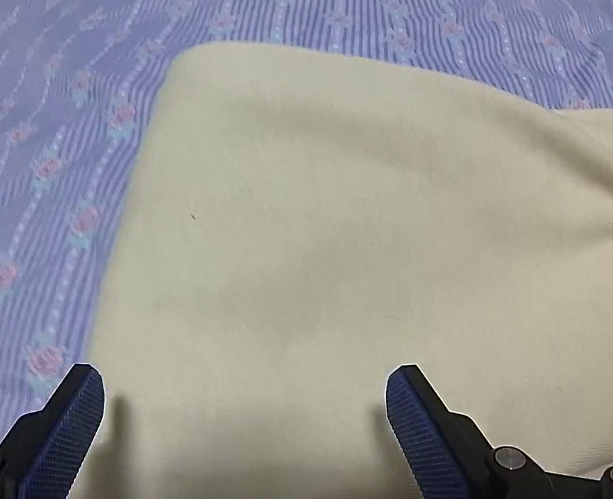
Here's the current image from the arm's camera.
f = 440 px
Measured from the camera, the cream pants at pixel (x=362, y=270) is 15.5 centimetres away.
Relative to the camera, point (x=563, y=440) sits at a depth of 12.5 centimetres.
Given point (x=37, y=208) and point (x=224, y=122), the farther one from the lens is point (x=37, y=208).
